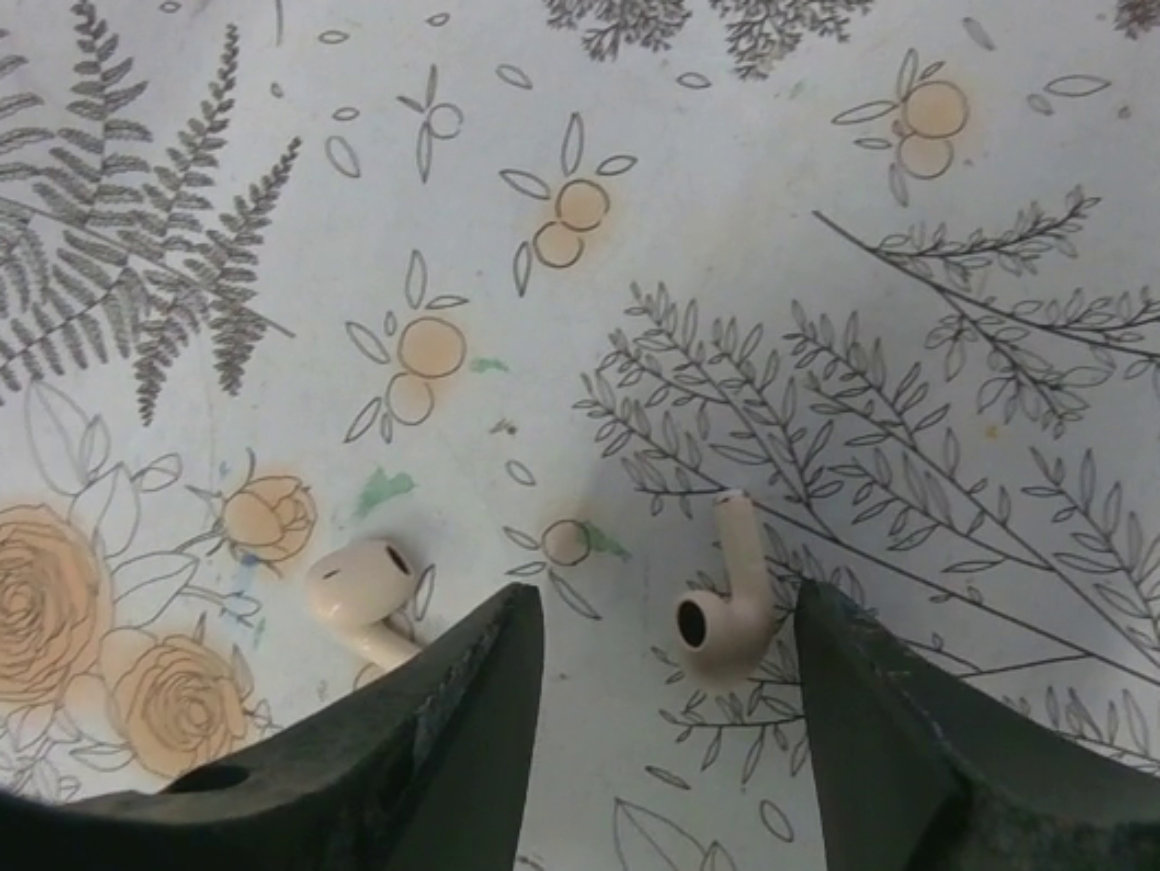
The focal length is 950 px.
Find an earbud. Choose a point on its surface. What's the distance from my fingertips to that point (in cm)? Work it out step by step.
Where the fingertips would meet: at (668, 606), depth: about 14.9 cm
Earbud: at (358, 586), depth: about 15.8 cm
Forward = object depth - fingertip depth = 15.8 - 14.9 = 0.9 cm
Right of the fingertips: about -5.2 cm
Down from the fingertips: about -0.2 cm
Straight-line distance = sqrt(forward^2 + right^2 + down^2) = sqrt(0.9^2 + (-5.2)^2 + (-0.2)^2) = 5.3 cm
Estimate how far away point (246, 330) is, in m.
0.178
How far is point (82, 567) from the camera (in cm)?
18.2
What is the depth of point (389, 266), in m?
0.173
